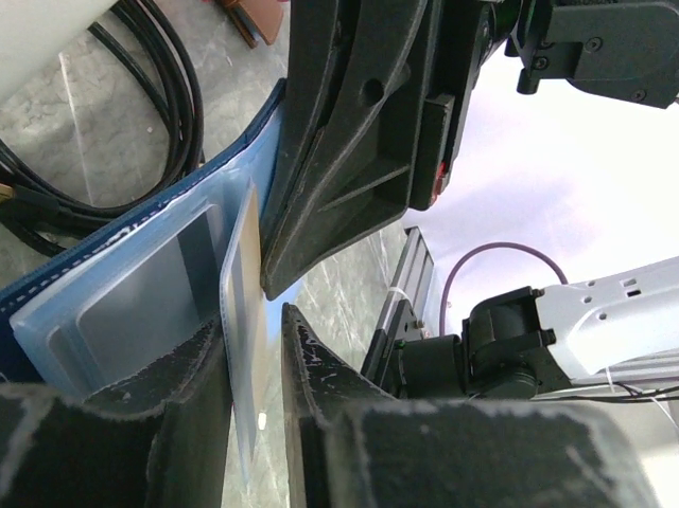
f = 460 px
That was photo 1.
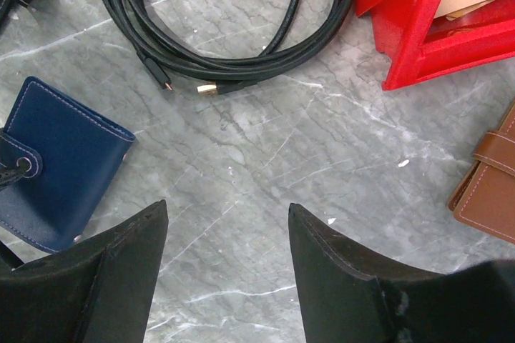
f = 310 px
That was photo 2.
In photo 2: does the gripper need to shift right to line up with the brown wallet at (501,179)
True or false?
True

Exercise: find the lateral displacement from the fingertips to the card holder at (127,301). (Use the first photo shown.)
Left by 37 mm

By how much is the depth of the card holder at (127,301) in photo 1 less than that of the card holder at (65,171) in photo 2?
78 mm

